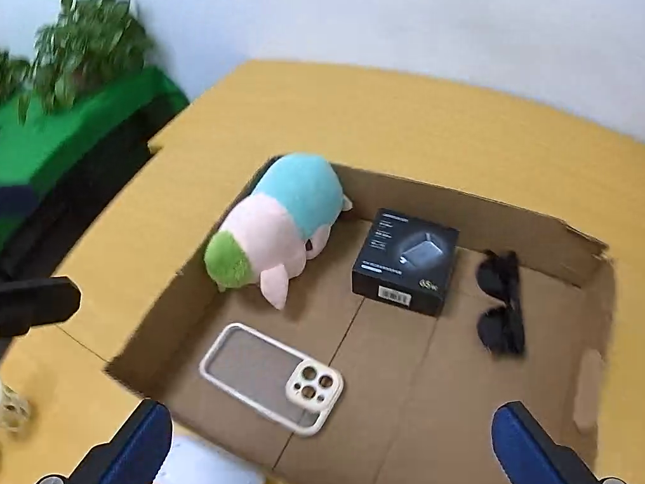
(1) Give me the depth of the phone case. [cm] Answer in a sentence.
Solution: The photo places the phone case at a depth of 39.9 cm.
(2) Tell me which of the shallow cardboard box at [588, 378] and the small black box at [404, 261] is more distant from the lens. Answer in a sentence.
Solution: From the camera's viewpoint, the farther of the shallow cardboard box at [588, 378] and the small black box at [404, 261] is the small black box.
(3) open gripper how much for the phone case, in cm? Answer in a sentence.
Solution: The phone case is roughly 7.8 cm across.
(4) Tell me the distance from the viewpoint to the pastel plush toy. [cm] Answer in a sentence.
Solution: From where the picture was taken, the pastel plush toy is about 39.8 cm away.
